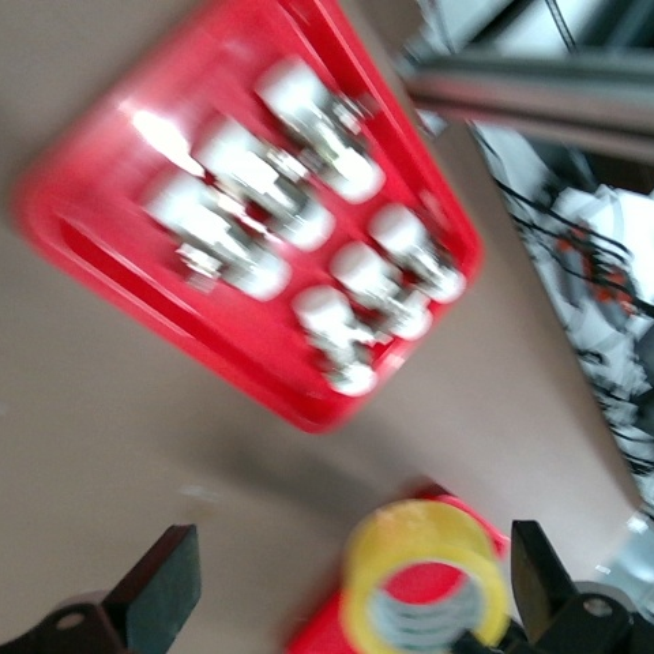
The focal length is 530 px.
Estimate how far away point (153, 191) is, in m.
0.380
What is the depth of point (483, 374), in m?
0.691
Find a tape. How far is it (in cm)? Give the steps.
Position in the image: (416, 532)
Edge pixels: (345, 577), (502, 577)
Apparent size = 502 - 345 = 157 px
Real size ≈ 10.8 cm
Depth = focal length * real size / apparent size = 530 * 10.8 / 157 = 36.5 cm
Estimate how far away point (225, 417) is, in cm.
50.1
